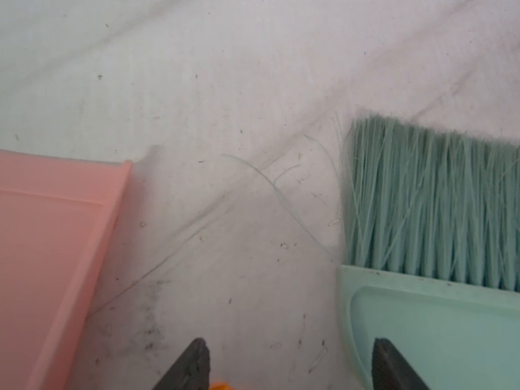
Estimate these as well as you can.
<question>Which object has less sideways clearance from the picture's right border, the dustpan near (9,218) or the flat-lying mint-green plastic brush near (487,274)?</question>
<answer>the flat-lying mint-green plastic brush</answer>
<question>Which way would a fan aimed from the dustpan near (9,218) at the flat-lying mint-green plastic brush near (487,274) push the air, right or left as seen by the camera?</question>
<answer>right</answer>
